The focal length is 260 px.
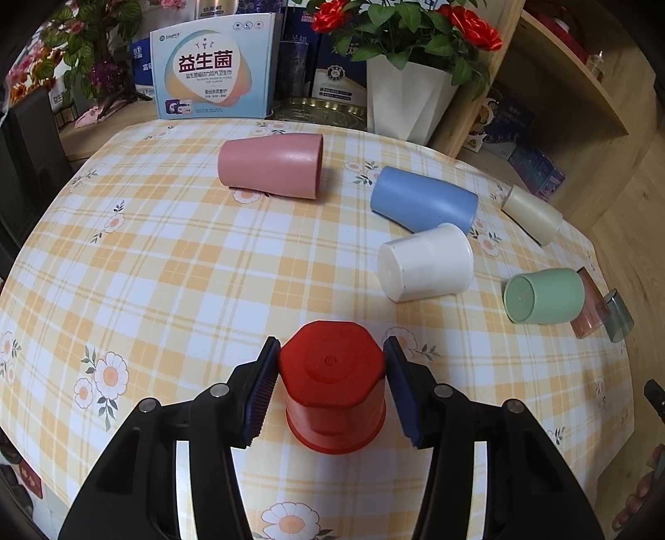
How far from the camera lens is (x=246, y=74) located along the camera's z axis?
35.5 centimetres

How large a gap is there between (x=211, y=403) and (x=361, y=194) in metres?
0.28

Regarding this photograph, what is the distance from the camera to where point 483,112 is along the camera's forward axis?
17.96 inches

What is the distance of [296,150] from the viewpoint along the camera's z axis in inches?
8.54

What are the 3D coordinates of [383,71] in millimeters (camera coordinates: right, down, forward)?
(83, -319, 298)

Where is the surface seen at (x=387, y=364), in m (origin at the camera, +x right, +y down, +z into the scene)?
(0.025, 0.039, 0.106)

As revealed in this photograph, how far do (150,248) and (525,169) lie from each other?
2.855 ft

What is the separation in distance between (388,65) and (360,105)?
296 millimetres

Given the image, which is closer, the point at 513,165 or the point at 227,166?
the point at 227,166

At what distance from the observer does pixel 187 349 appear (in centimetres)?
16.3

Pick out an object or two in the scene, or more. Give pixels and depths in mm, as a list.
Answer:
- red cup (332, 391): 93 mm

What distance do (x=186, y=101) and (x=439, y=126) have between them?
52.7 cm

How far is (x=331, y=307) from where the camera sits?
0.21m

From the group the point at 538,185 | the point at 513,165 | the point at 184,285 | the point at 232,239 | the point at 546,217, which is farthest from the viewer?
the point at 513,165

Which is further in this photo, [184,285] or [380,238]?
[380,238]

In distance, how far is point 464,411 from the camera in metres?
0.06

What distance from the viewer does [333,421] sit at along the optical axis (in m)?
0.10

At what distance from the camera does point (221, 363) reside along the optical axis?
16.4 centimetres
